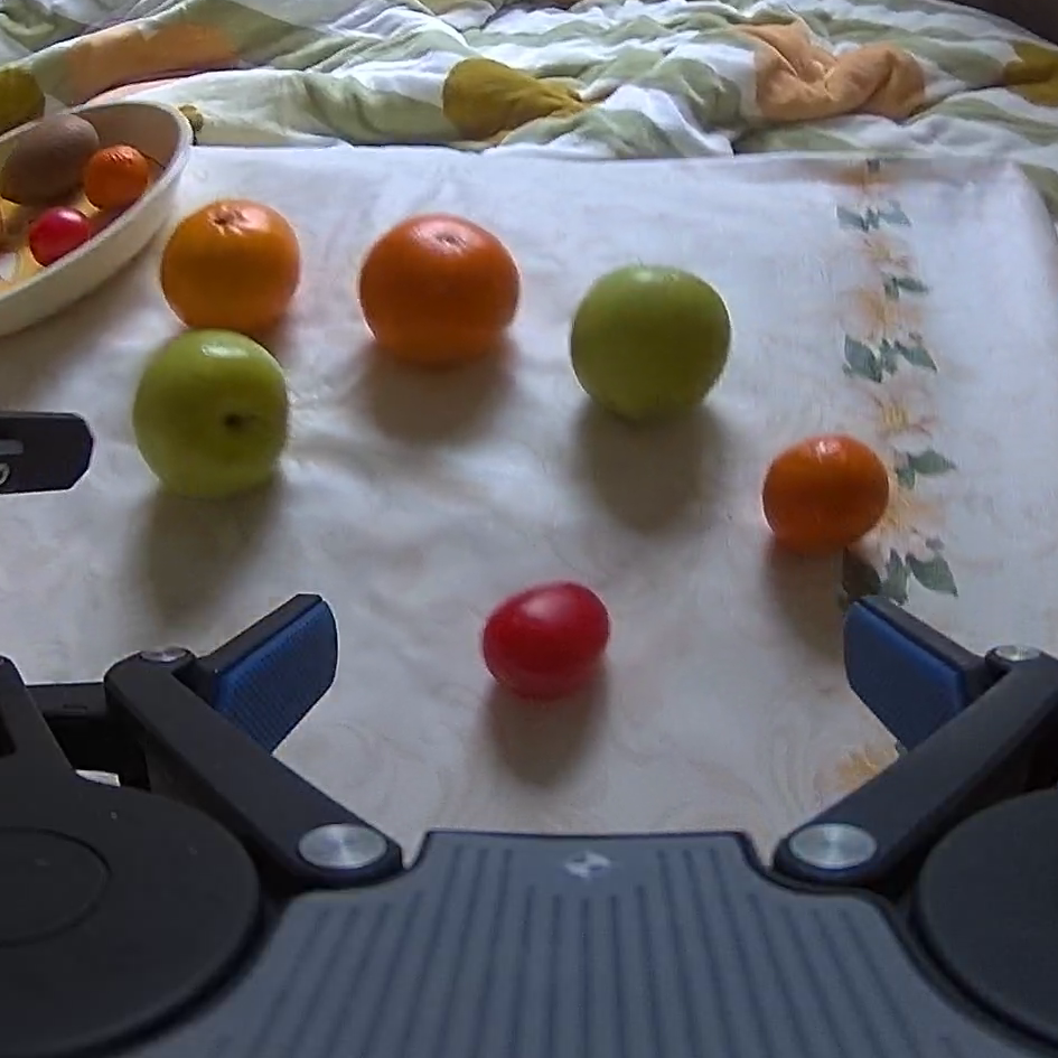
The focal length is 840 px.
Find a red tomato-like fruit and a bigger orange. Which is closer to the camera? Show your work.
Red tomato-like fruit: pixel (545, 640), depth ≈ 20.0 cm
Bigger orange: pixel (439, 287), depth ≈ 27.5 cm
Comparison: 20.0 < 27.5
Closer: red tomato-like fruit
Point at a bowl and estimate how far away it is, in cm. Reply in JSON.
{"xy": [16, 292], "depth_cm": 28.6}
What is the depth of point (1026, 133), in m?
0.775
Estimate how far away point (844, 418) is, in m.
0.278
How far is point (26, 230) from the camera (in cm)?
37.0
